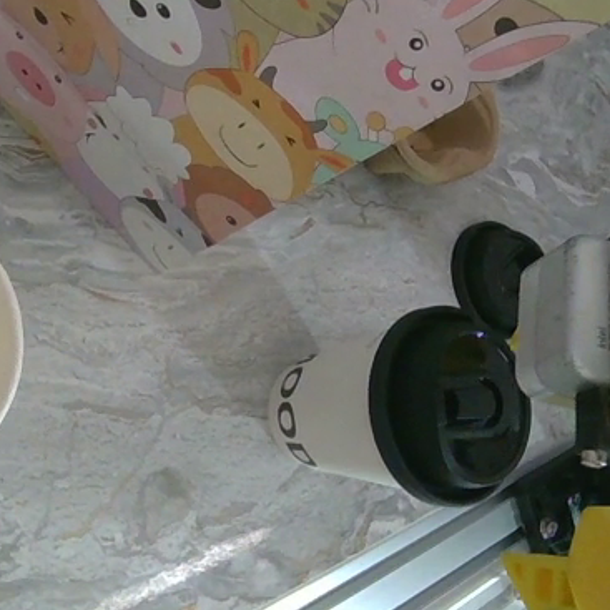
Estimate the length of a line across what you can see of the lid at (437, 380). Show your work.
True size: about 8.5 cm
Edge pixels: (413, 312), (479, 498)
Apparent size = sqrt((479 - 413)^2 + (498 - 312)^2) = 197 px
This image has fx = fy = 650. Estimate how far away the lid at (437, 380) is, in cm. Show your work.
Distance = focal length * true size / apparent size = 650 * 8.5 / 197 = 28.0 cm
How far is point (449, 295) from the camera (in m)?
0.464
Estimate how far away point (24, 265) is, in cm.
31.7
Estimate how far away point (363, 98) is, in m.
0.192
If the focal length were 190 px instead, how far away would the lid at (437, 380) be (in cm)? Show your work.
Distance = focal length * true size / apparent size = 190 * 8.5 / 197 = 8.2 cm
